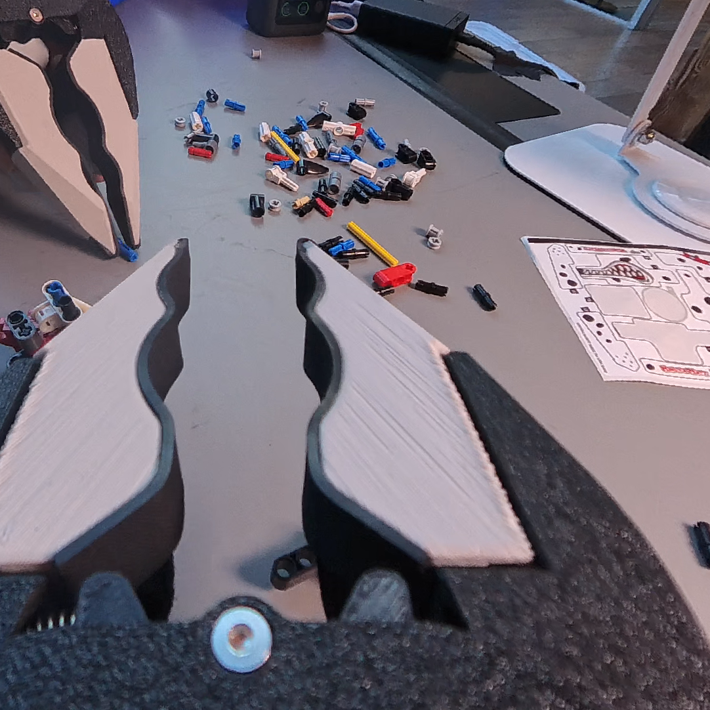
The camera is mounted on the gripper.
Point (8, 420) has a depth from the camera of 2.9 inches.
Point (478, 299) lies at roughly 11.7 inches from the camera.
Between point (437, 259) and point (513, 409), the nearer to the camera turns out to be point (513, 409).
